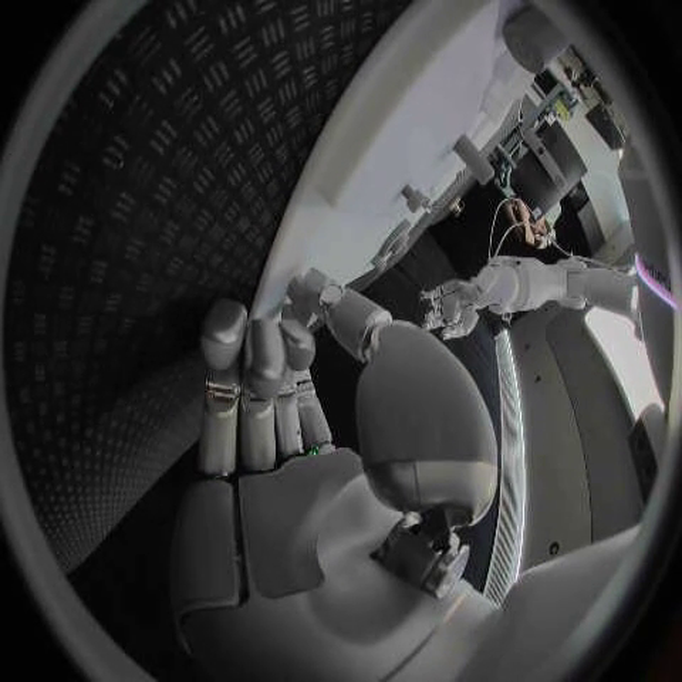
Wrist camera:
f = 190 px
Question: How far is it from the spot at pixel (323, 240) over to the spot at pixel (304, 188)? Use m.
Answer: 0.04m

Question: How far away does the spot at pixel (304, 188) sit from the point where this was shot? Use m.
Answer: 0.07m

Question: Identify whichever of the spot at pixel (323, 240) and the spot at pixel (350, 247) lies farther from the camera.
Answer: the spot at pixel (350, 247)

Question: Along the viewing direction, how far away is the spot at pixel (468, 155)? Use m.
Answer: 0.09m

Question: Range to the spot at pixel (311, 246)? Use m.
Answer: 0.10m

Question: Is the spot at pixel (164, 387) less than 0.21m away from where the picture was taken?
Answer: yes

